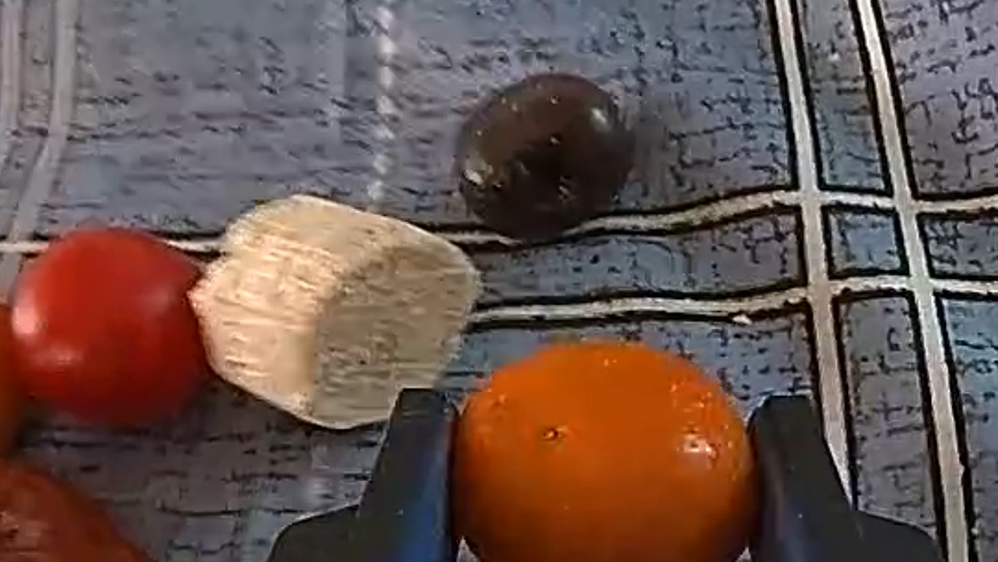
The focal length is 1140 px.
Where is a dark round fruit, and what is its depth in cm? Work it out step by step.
Location: (542, 154)
Opposite edges: (462, 197), (624, 113)
Apparent size = √((624 - 462)² + (197 - 113)²) = 182 px
Real size ≈ 2.7 cm
Distance from the camera = focal length × real size / apparent size = 1140 × 2.7 / 182 = 16.9 cm
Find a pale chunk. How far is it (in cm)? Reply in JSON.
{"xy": [344, 307], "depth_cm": 14.1}
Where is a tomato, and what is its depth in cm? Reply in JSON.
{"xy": [108, 329], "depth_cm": 15.0}
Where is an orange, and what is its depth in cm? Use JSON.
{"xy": [607, 487], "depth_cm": 9.9}
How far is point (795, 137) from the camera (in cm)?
17.6
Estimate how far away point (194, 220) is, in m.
0.187
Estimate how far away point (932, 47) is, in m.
0.180
